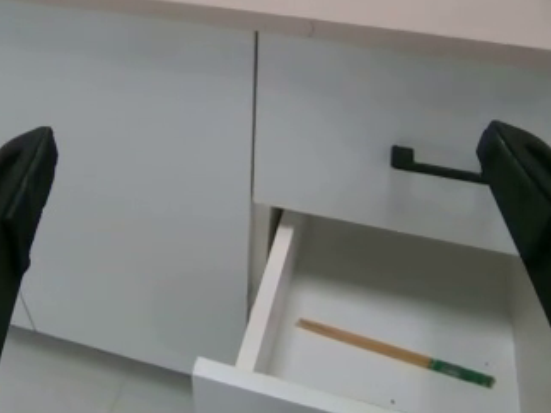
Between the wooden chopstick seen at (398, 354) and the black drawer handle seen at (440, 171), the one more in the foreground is the black drawer handle.
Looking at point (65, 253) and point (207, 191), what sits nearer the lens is point (207, 191).
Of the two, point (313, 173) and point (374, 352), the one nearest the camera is point (313, 173).
